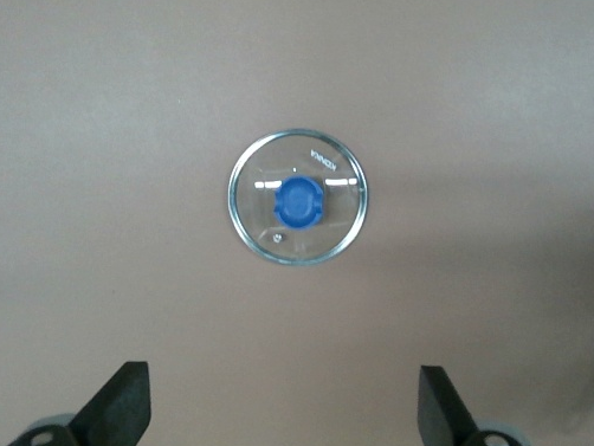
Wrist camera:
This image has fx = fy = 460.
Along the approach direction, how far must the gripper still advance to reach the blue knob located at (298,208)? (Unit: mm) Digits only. 359
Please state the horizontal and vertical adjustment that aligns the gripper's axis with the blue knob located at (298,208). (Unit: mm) left 7; up 43
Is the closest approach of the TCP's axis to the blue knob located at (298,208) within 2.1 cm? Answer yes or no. no
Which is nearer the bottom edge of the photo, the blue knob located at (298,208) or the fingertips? the fingertips
